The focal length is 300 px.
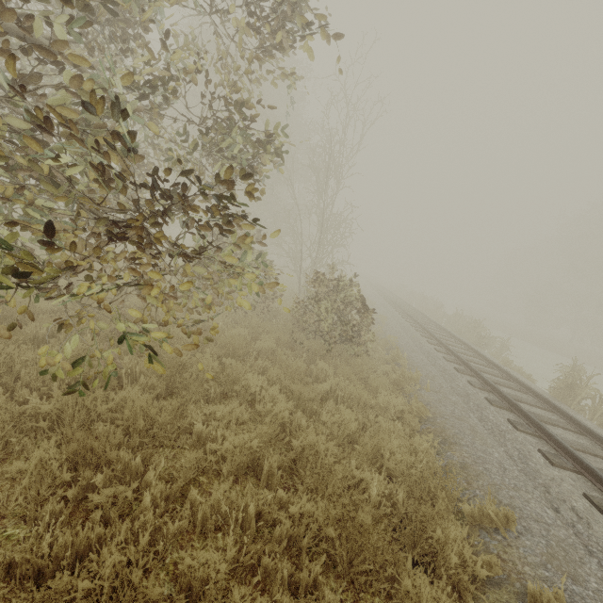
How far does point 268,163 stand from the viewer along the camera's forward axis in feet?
15.6

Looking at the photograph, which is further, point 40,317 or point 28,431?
point 40,317

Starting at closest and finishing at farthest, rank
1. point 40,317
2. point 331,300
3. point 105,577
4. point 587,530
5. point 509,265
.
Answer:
point 105,577 → point 587,530 → point 40,317 → point 331,300 → point 509,265

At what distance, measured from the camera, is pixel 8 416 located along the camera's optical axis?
3.24 metres

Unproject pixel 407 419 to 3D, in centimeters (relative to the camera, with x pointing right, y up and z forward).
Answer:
(196, -219, 558)

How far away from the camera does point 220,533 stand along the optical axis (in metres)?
2.99

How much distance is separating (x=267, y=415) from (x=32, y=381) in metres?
3.18

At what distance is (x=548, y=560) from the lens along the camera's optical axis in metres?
3.15

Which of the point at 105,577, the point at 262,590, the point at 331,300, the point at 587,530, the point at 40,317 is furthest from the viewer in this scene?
the point at 331,300

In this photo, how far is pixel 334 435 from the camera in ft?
15.4

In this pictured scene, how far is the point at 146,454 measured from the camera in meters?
3.38

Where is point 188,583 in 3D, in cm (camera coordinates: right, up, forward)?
(-87, -217, 232)

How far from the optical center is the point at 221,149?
475 cm

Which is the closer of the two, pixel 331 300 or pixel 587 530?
pixel 587 530

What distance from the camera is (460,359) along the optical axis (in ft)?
32.3

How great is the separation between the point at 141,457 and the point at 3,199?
2.83 metres

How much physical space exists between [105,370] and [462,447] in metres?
5.33

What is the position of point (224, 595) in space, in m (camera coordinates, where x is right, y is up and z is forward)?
(-0.60, -2.30, 2.36)

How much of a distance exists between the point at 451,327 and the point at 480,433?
1612cm

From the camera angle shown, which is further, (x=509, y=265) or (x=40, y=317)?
(x=509, y=265)

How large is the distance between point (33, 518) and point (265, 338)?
5328 mm

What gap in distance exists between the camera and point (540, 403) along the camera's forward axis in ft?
25.8

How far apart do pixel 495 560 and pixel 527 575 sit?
0.35 metres
